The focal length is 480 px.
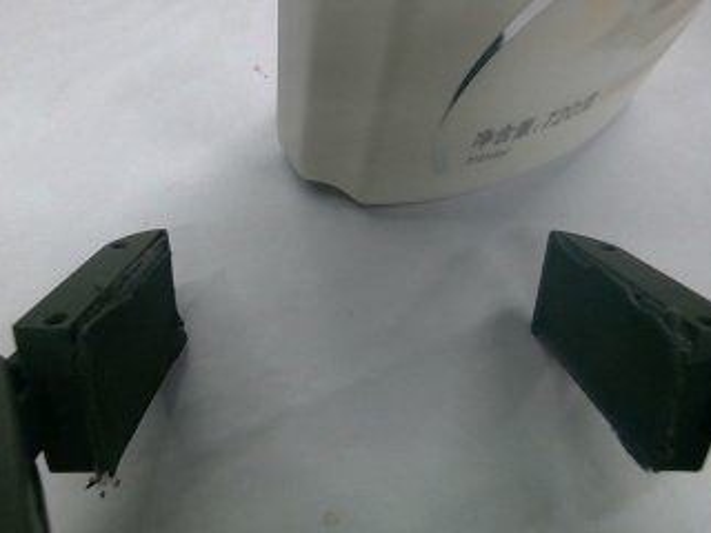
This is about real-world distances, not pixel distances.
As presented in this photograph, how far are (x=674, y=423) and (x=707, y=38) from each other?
137mm

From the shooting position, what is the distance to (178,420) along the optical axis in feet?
0.316

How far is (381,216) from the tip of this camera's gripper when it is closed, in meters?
0.016

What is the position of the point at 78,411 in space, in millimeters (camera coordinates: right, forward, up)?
(-39, 66, -21)

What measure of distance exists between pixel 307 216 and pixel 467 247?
0.128ft

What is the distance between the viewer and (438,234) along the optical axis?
11.7cm

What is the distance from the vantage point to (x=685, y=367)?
0.063 metres

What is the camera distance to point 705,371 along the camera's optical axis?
0.207 feet

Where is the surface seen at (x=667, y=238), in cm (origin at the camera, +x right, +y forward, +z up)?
(7.5, 12.0, 0.7)

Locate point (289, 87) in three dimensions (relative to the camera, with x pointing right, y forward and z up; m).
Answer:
(-0.013, 0.096, 0.036)

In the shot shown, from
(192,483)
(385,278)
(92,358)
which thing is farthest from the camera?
(385,278)

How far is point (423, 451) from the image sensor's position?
0.097 metres

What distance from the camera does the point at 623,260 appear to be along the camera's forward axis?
0.079 meters

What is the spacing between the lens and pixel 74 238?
0.111 metres

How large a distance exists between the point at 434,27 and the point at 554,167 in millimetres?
66

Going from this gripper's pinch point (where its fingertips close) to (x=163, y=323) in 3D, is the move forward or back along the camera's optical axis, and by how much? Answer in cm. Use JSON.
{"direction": "back", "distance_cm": 2.3}

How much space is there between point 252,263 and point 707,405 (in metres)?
0.086

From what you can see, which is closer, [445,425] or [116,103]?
[445,425]

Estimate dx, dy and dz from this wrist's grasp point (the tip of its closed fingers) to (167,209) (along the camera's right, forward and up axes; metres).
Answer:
(-0.049, 0.004, 0.016)

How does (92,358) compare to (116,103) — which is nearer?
(92,358)

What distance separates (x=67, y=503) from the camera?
87 millimetres

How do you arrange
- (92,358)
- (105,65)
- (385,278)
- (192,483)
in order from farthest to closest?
1. (105,65)
2. (385,278)
3. (192,483)
4. (92,358)

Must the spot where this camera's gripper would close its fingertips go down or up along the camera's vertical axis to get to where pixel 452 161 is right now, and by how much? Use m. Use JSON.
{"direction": "up", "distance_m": 0.025}

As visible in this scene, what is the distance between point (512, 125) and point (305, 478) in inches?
3.26

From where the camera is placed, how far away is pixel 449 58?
0.081 m

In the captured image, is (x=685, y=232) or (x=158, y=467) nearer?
(x=158, y=467)
